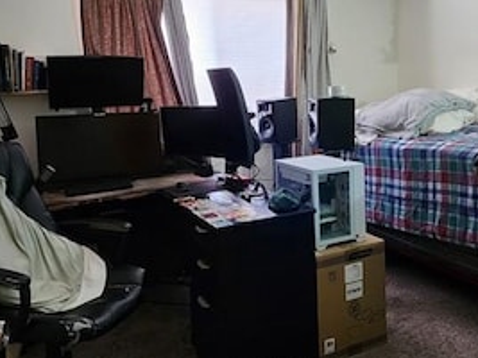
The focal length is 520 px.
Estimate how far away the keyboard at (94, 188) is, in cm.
288.3
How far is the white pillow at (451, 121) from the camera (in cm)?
329.1
